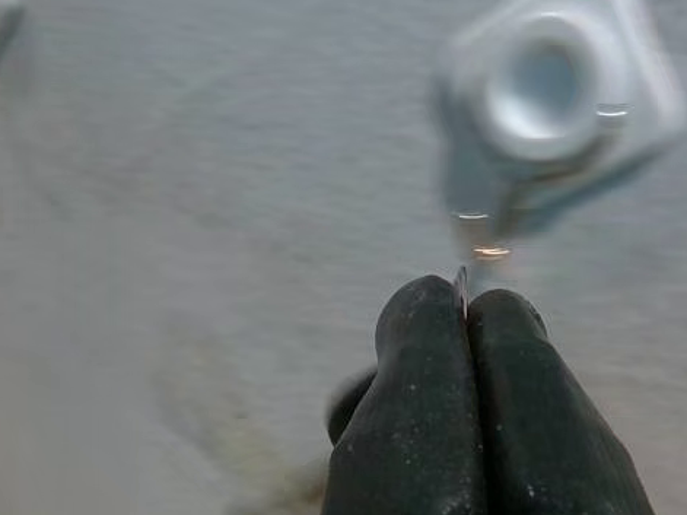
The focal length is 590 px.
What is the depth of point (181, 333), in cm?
21.1
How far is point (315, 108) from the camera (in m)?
0.162
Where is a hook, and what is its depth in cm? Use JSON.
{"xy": [563, 76], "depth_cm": 12.0}
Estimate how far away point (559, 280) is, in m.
0.140
